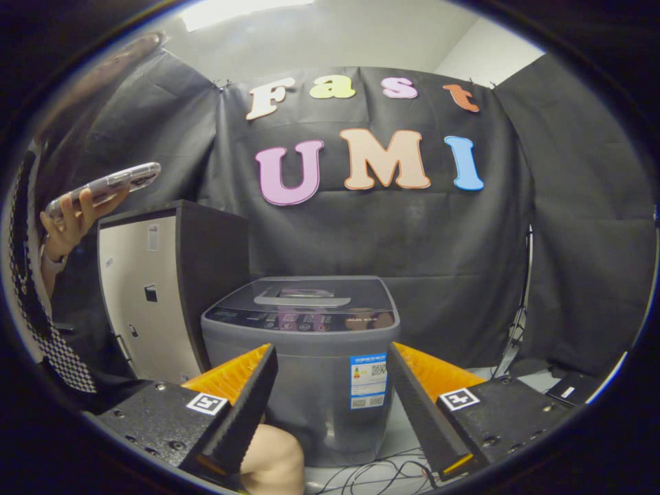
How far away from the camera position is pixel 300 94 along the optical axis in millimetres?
853

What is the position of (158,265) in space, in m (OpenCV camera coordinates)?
(-0.351, 0.038, 0.361)

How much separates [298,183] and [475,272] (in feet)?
2.714

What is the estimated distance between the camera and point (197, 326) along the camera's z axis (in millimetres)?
377

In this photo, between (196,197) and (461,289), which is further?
(196,197)

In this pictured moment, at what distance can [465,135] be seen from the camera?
2.516ft

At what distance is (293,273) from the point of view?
2.907 feet

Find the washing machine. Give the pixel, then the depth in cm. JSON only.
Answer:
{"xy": [301, 357], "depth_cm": 29.9}

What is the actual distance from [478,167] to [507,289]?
2.117 feet

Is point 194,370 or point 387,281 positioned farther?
point 387,281

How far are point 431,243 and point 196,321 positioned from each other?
804mm

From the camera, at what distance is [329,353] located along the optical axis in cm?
29.6

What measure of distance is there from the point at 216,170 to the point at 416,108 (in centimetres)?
97.3

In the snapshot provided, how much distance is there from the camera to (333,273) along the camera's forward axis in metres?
0.848

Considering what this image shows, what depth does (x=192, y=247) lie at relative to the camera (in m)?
0.394

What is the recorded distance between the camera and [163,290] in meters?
0.362

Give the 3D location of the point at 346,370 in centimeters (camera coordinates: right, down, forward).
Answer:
(2.5, 21.5, 29.5)
